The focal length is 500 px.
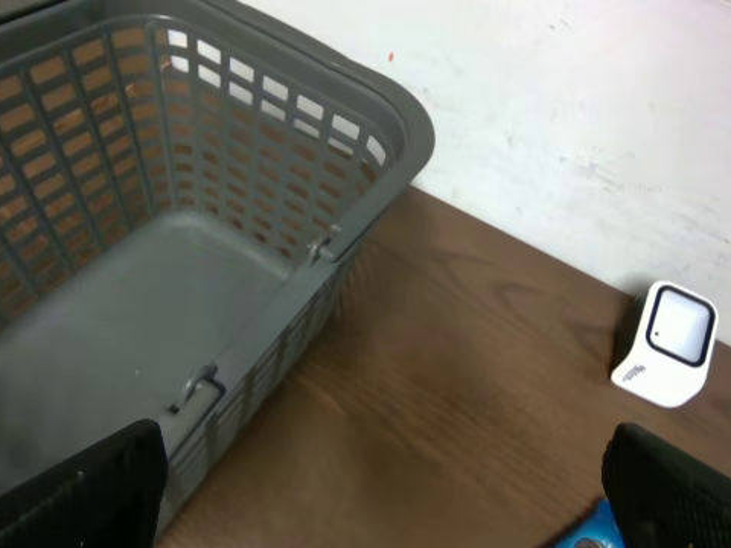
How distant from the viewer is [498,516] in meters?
0.472

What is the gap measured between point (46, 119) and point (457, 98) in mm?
431

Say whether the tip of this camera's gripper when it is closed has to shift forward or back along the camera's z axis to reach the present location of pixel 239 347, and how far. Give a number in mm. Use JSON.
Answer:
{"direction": "forward", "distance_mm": 143}

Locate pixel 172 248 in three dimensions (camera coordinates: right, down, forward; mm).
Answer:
(-215, -28, 560)

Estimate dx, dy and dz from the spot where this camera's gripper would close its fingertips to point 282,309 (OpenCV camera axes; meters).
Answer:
(-0.045, -0.015, 0.161)

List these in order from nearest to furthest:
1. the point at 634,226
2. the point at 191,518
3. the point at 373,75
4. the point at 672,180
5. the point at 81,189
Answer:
the point at 373,75 → the point at 191,518 → the point at 81,189 → the point at 672,180 → the point at 634,226

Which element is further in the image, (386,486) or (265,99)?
(386,486)

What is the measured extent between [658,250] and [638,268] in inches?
1.53

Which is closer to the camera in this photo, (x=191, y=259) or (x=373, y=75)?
(x=373, y=75)

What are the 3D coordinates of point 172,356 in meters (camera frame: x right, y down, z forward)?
(-0.189, 0.082, 0.492)

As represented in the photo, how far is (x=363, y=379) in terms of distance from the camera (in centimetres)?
53.3

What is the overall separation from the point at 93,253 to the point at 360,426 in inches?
12.78

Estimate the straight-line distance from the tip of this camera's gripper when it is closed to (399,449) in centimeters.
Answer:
42.5

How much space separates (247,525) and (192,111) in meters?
0.387

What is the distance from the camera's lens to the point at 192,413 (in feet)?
0.705

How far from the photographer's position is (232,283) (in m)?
0.549

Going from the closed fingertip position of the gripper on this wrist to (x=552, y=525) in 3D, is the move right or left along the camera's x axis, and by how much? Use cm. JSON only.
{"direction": "right", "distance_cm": 18.1}

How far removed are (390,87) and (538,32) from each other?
0.785ft

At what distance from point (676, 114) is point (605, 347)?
0.932ft

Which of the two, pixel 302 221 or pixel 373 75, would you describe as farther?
pixel 302 221

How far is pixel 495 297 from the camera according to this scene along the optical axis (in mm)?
630

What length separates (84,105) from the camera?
0.421 metres

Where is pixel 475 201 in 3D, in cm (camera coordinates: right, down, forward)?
(15.6, -10.2, 69.5)

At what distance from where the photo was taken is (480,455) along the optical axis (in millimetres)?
506

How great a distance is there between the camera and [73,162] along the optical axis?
43.7 cm

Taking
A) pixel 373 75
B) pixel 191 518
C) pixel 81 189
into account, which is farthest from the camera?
pixel 81 189

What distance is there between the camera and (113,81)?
0.436 metres
